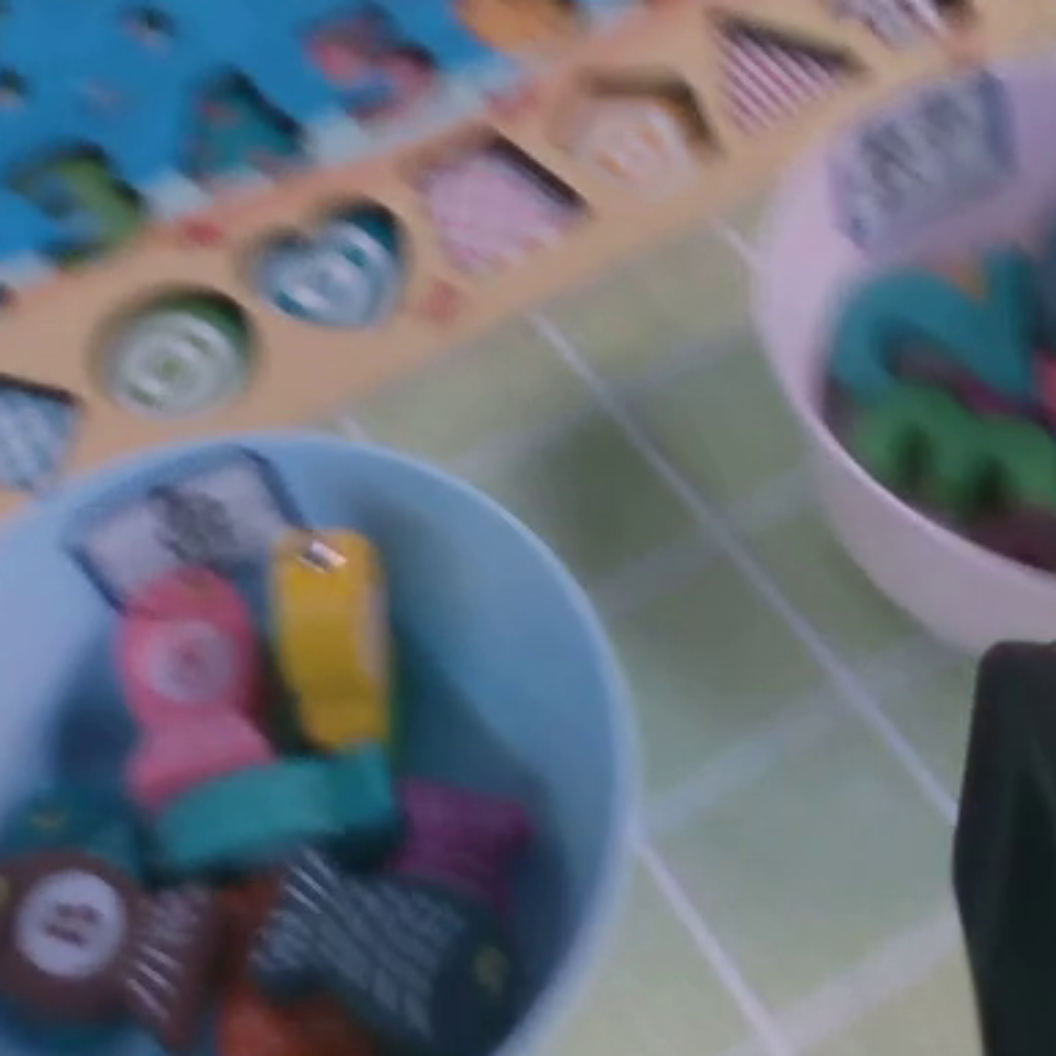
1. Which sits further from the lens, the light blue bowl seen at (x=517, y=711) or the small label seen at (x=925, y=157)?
My answer is the small label.
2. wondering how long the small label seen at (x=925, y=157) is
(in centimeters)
About 3.8cm.
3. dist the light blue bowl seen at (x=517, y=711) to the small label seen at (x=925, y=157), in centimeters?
It comes to 14.1cm.
